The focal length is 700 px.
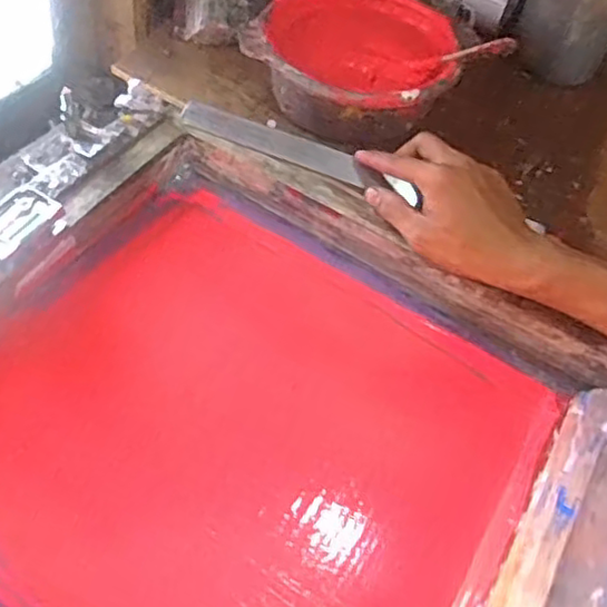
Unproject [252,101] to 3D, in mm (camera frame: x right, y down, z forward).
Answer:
(-53, -208, 689)

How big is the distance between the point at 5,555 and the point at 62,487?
5.0 cm

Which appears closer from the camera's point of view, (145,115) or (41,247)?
(41,247)

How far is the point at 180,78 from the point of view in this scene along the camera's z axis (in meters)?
0.685

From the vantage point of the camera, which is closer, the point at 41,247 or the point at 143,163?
the point at 41,247

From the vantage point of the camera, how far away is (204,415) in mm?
519

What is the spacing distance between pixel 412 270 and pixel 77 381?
0.871 feet

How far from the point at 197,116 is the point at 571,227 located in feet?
1.158

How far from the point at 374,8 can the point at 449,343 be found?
359 mm

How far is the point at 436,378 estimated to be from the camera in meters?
0.544

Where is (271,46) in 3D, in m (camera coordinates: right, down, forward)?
(-0.030, -0.239, 0.613)

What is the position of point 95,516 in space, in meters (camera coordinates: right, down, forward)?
(-0.132, 0.128, 0.461)

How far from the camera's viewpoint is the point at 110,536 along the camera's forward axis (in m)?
0.459

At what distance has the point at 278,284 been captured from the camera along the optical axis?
0.558 metres

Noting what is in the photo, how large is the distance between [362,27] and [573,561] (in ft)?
1.599

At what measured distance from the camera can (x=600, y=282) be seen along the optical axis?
1.612ft

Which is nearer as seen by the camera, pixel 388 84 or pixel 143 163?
pixel 143 163

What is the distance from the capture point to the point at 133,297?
1.768 ft

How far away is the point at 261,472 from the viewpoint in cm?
51.2

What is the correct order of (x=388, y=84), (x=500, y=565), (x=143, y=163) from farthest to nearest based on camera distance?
(x=388, y=84)
(x=143, y=163)
(x=500, y=565)

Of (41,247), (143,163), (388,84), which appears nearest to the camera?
(41,247)

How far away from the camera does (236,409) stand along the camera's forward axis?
52.6 centimetres

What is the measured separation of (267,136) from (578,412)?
12.21 inches
